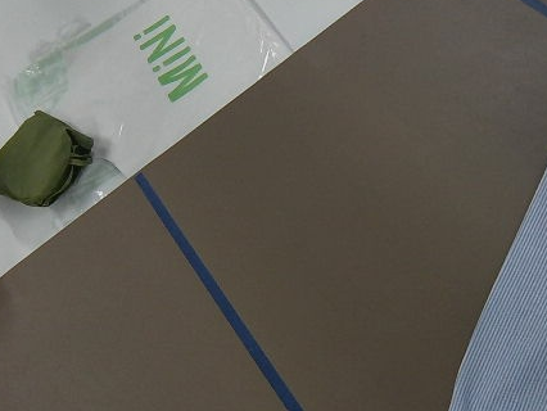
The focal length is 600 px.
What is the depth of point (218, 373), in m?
0.492
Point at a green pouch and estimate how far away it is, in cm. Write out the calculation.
Pixel: (43, 158)
Endpoints: (10, 195), (69, 127)
Span in the image = √((69 − 10)² + (195 − 127)²) = 90 px
Physical span ≈ 11.0 cm
Depth = focal length × physical span ÷ span in the image = 600 × 11.0 ÷ 90 = 73.3 cm
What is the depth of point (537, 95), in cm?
52.4
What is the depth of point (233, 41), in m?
0.795
